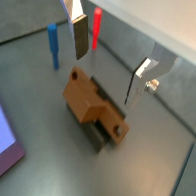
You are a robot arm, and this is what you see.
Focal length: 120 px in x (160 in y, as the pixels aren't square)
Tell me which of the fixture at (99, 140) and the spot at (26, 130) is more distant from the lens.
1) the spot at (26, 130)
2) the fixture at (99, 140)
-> 1
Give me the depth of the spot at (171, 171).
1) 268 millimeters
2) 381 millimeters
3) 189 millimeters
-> 1
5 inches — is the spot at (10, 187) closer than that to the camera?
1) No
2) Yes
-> 1
